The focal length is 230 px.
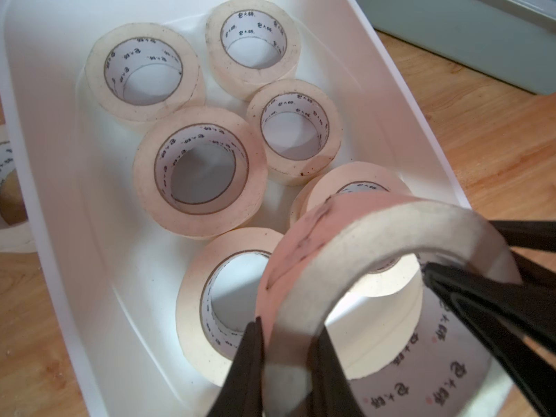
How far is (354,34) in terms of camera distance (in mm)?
267

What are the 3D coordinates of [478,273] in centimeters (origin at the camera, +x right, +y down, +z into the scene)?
(7.0, 2.1, 8.0)

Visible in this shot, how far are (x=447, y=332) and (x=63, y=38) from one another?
1.295 feet

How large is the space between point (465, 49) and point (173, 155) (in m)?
0.40

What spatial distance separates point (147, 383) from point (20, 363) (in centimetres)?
13.5

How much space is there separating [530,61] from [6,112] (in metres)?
0.56

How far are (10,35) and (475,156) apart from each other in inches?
20.90

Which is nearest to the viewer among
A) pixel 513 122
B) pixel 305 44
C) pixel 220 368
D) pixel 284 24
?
pixel 220 368

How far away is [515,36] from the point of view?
270 mm

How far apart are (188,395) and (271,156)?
0.23 m

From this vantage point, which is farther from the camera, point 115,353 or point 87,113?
point 87,113

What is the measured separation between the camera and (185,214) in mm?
198

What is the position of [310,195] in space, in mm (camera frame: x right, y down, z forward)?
(29, -11, 208)

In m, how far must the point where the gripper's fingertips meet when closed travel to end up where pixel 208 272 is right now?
0.11

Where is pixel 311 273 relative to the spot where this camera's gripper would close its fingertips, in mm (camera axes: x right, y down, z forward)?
(7, -30, -27)

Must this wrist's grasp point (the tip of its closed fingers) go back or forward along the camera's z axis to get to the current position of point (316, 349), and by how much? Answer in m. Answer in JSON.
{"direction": "back", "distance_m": 0.026}

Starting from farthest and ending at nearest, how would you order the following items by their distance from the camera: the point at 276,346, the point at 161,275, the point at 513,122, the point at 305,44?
the point at 513,122
the point at 305,44
the point at 161,275
the point at 276,346

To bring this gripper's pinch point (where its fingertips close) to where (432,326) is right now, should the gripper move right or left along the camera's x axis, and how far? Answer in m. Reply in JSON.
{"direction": "right", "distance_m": 0.076}

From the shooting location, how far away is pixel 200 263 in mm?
190

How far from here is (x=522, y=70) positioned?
30.6 centimetres

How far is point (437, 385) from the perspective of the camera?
10.5 centimetres

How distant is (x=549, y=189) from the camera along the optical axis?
1.098 ft

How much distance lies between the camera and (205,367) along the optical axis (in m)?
0.18

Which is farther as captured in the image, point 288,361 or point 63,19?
point 63,19

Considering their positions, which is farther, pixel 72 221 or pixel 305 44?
pixel 305 44

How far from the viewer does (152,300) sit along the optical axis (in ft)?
0.79

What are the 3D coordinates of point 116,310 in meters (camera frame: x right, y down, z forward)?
(-0.132, 0.078, 0.196)
